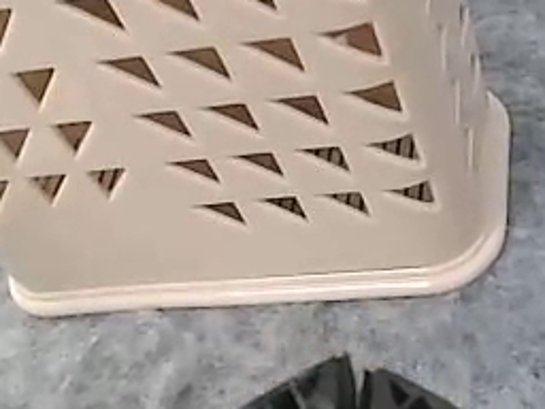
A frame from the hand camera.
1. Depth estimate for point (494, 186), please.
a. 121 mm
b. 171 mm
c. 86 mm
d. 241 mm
d
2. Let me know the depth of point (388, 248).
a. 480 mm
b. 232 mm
b
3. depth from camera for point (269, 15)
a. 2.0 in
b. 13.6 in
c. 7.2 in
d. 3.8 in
c
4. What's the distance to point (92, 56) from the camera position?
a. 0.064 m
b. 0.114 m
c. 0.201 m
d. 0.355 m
c
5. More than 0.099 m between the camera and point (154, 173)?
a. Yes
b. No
a
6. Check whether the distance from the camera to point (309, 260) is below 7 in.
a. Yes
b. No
b
